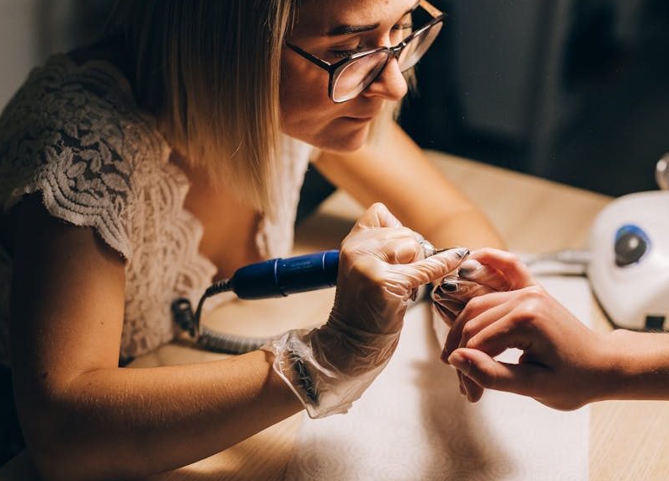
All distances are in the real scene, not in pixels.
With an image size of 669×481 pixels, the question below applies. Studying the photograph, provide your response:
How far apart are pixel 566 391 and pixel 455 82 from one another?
739 mm

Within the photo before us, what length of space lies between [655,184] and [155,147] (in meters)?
1.10

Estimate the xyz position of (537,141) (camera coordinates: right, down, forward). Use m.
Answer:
(0.39, -0.19, 1.41)

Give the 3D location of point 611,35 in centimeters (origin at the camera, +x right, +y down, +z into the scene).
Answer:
(52, -39, 141)

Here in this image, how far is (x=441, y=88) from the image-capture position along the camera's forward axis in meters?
1.37

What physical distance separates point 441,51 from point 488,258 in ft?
2.03

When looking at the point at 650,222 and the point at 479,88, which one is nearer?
the point at 650,222

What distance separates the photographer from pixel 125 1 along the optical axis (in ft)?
2.95

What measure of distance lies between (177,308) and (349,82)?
398 mm

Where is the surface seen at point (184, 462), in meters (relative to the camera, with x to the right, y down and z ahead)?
(-0.16, 0.24, 0.79)

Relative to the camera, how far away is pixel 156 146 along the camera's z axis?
35.0 inches

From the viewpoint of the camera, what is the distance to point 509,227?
1261 mm

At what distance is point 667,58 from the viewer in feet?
4.89

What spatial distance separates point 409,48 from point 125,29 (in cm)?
35

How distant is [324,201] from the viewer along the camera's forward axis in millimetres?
1344

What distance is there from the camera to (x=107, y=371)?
0.77 m

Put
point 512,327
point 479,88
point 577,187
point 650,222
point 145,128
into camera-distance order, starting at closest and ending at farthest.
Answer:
point 512,327 → point 145,128 → point 650,222 → point 479,88 → point 577,187

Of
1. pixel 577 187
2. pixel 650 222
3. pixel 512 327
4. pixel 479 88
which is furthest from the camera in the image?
pixel 577 187

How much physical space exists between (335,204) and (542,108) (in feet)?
1.34

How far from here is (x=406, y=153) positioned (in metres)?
1.20

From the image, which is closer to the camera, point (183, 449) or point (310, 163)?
point (183, 449)

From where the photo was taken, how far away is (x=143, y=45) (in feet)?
2.84
